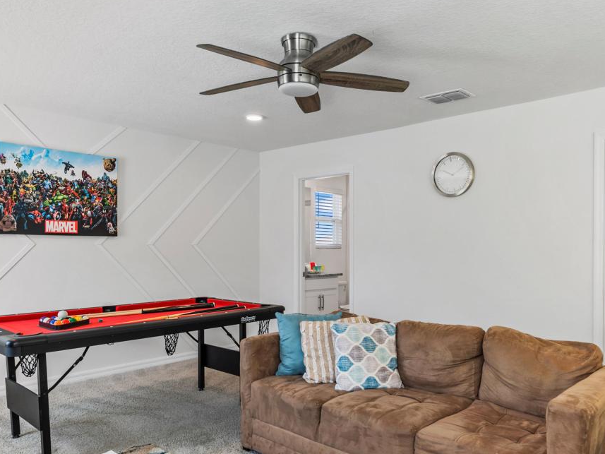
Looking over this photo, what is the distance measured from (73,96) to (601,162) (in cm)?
403

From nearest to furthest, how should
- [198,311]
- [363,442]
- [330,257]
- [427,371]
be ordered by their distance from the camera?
1. [363,442]
2. [427,371]
3. [198,311]
4. [330,257]

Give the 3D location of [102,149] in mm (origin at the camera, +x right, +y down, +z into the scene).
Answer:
(-1866, -715, 4930)

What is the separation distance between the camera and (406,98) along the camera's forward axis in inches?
160

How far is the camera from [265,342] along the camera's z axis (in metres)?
3.05

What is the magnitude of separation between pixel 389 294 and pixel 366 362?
2230 mm

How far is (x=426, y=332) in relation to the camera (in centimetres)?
287

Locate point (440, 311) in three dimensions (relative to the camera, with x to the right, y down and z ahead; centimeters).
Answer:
(126, 78, 459)

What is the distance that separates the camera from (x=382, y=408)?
241 centimetres

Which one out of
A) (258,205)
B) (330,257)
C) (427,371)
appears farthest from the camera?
(330,257)

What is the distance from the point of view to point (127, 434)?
3.33m

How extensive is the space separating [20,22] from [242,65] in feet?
4.08

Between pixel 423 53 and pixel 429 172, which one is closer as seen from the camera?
pixel 423 53

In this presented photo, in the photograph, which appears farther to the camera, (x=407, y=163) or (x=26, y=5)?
(x=407, y=163)

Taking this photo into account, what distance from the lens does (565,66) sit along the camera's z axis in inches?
130

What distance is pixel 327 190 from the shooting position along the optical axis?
26.5ft

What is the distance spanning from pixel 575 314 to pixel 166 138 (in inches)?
163

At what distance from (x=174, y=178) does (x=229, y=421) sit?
2802mm

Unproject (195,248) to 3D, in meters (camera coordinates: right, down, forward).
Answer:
(-1.16, 0.25, 5.63)

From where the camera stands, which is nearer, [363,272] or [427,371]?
[427,371]

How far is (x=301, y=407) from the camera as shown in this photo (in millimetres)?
2635

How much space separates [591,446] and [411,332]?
1.28 metres

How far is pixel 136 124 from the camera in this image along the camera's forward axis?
5.00m
